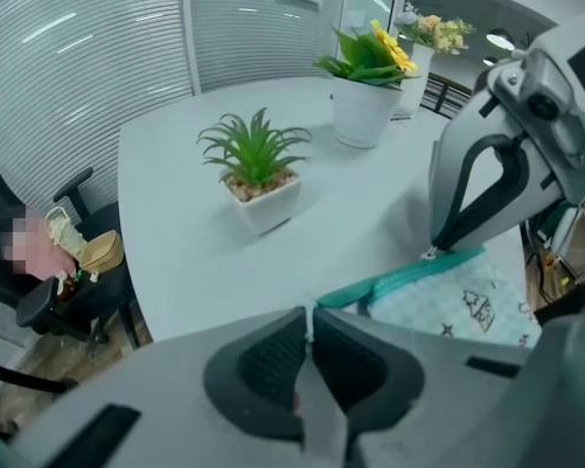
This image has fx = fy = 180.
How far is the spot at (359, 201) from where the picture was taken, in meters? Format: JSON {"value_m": 0.174}
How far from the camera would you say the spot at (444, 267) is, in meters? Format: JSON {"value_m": 0.102}
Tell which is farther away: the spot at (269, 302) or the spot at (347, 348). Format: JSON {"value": "spot at (269, 302)"}
